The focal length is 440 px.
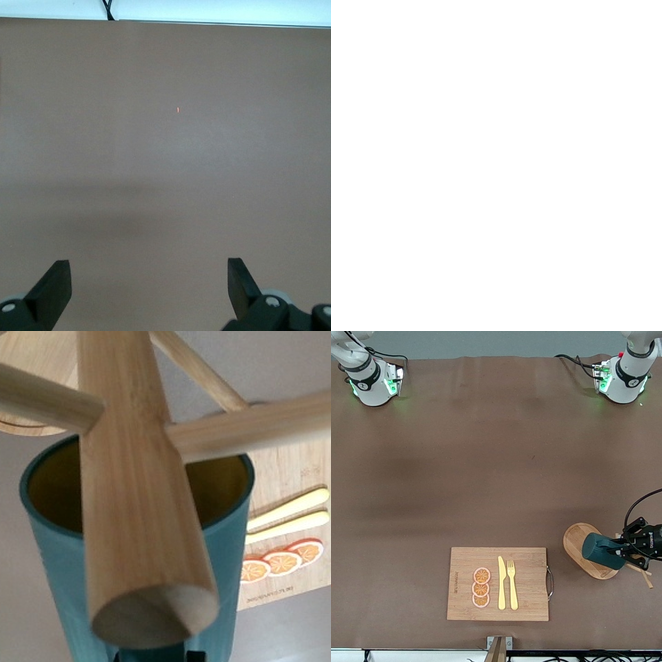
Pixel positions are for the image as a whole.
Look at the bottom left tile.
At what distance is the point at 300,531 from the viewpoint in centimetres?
53.2

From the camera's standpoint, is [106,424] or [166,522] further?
[106,424]

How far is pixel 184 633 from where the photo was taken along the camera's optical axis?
0.086 metres

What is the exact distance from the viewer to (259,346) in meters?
0.369

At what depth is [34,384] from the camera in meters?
0.097

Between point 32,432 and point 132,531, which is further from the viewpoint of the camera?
point 32,432

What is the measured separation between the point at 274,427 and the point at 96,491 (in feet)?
0.130

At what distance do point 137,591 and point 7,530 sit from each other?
1.433 feet

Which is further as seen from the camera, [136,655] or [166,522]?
[136,655]

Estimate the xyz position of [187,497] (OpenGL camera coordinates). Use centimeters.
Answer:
(0.5, 0.0, -9.3)

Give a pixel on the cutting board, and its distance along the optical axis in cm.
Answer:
(311, 526), 52.6 cm

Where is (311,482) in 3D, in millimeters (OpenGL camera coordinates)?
(157, 15, -473)

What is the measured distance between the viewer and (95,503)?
0.301ft

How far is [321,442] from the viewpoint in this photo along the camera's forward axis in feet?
1.423

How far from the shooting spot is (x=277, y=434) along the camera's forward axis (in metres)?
0.093

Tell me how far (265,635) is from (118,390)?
2.408ft

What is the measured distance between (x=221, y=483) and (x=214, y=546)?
4.3 cm

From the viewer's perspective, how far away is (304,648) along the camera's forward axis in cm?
84.8
